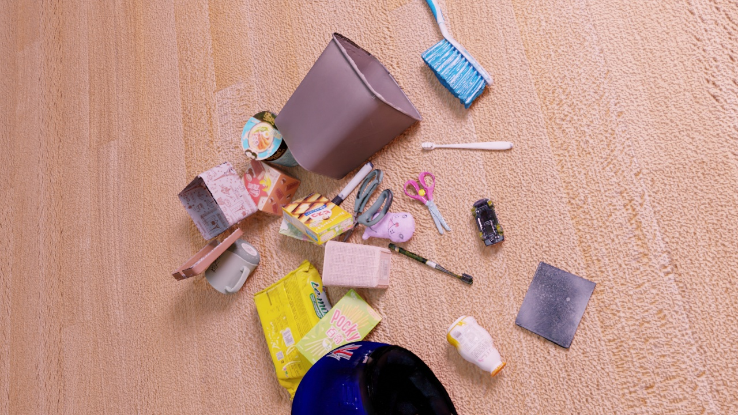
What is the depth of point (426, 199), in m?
1.02
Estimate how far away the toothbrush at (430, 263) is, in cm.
101.0
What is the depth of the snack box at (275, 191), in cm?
118.5
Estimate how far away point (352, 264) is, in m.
0.99
